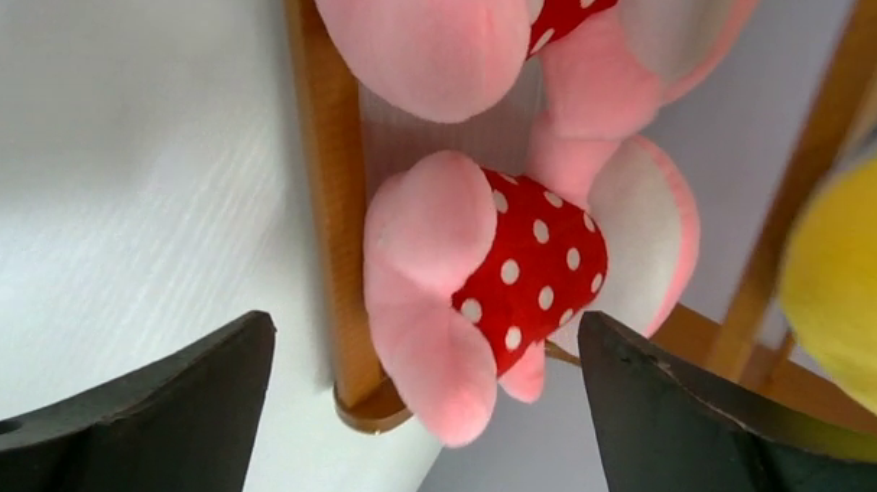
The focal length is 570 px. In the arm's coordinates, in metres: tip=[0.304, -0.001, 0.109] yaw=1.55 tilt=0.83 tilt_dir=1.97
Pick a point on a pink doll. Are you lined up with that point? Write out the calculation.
Pink doll: pixel (497, 284)
Where the gripper would land if lowered straight down: (238, 197)
Offset right in the image ~ 0.052 m
Offset up in the image ~ -0.024 m
Image right, in the arm's axes = (cos(yaw), sin(yaw)) = (cos(1.55), sin(1.55)) = (0.021, 1.000)
Image up, in the arm's axes = (-sin(yaw), cos(yaw)) = (-1.000, 0.021)
Move = offset right * image right + offset up * image up = 0.052 * (0.021, 1.000) + (-0.024) * (-1.000, 0.021) = (0.025, 0.051) m
Target = tip + move = (0.304, -0.001) + (0.025, 0.051) = (0.329, 0.050) m
Distance to move = sqrt(0.025**2 + 0.051**2) = 0.057 m
Lined up (within 0.02 m)? 0.057 >= 0.02, so no
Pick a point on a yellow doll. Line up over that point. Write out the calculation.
Yellow doll: pixel (844, 312)
Where the gripper would land if lowered straight down: (238, 197)
Offset right in the image ~ 0.039 m
Offset up in the image ~ 0.026 m (as if seen from straight overhead; perspective puts the point's pixel below the landing spot)
Image right, in the arm's axes = (cos(yaw), sin(yaw)) = (cos(1.55), sin(1.55)) = (0.021, 1.000)
Image up, in the arm's axes = (-sin(yaw), cos(yaw)) = (-1.000, 0.021)
Move = offset right * image right + offset up * image up = 0.039 * (0.021, 1.000) + 0.026 * (-1.000, 0.021) = (-0.025, 0.040) m
Target = tip + move = (0.304, -0.001) + (-0.025, 0.040) = (0.279, 0.039) m
Distance to move = sqrt((-0.025)**2 + 0.040**2) = 0.047 m
Lined up to begin with (within 0.02 m)? 0.047 >= 0.02, so no
